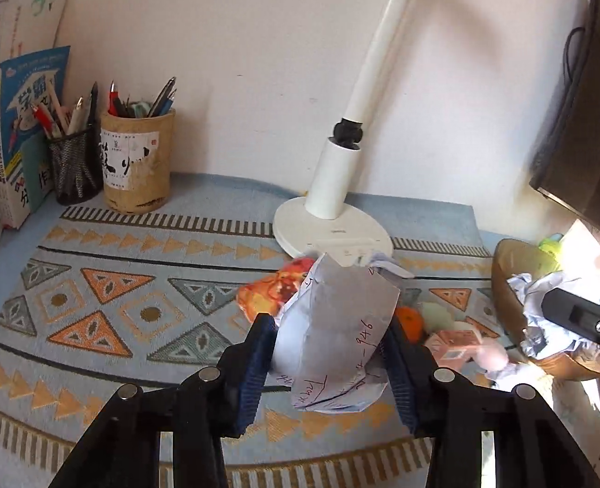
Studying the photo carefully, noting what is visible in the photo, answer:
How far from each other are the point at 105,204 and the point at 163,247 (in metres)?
0.126

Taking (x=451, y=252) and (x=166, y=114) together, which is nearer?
(x=166, y=114)

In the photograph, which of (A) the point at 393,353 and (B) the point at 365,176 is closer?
(A) the point at 393,353

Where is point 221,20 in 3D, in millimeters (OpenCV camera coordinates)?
(-104, -274, 261)

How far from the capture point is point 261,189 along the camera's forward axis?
408mm

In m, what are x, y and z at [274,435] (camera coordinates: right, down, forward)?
(-0.020, 0.129, 0.161)

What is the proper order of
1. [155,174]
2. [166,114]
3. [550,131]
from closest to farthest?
[166,114] → [155,174] → [550,131]

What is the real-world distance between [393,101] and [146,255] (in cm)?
37.4

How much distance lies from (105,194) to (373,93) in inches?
13.58

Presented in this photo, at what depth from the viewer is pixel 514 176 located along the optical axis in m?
0.458

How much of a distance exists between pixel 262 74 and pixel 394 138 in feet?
0.706

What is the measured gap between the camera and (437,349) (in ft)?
0.631

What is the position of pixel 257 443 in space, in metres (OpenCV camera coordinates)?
(-0.031, 0.131, 0.154)

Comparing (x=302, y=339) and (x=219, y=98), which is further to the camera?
(x=219, y=98)

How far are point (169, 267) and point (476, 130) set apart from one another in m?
0.500

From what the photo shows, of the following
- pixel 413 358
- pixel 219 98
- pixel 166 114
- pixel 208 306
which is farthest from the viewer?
pixel 219 98

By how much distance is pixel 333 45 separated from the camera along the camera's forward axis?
30.0 cm

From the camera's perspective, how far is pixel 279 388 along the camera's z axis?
0.192 meters

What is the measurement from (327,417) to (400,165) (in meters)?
0.381

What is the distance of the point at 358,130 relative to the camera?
1.028 feet

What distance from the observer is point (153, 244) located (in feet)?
0.917

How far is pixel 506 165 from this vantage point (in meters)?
0.442

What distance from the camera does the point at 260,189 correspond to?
40.8cm
